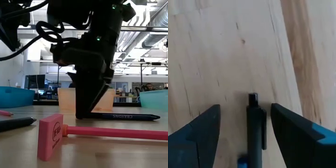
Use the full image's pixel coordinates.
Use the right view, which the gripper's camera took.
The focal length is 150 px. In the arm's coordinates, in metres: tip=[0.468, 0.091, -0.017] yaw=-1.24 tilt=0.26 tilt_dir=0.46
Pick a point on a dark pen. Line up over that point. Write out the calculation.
Dark pen: at (255, 126)
Going straight down, the gripper lands at: (248, 109)
Gap right in the image: about 0.002 m
Gap up in the image: about -0.005 m
Image right, in the arm's axes = (cos(yaw), sin(yaw)) = (cos(-1.24), sin(-1.24)) = (0.325, -0.946)
Image up, in the arm's axes = (-sin(yaw), cos(yaw)) = (0.946, 0.325)
Move = gap right * image right + gap up * image up = 0.002 * (0.325, -0.946) + (-0.005) * (0.946, 0.325) = (-0.004, -0.004) m
Goal = tip + move = (0.468, 0.091) + (-0.004, -0.004) = (0.464, 0.087) m
Length of the move = sqrt((-0.004)^2 + (-0.004)^2) = 0.006 m
Lined up to begin with (within 0.02 m)? 0.006 < 0.02, so yes
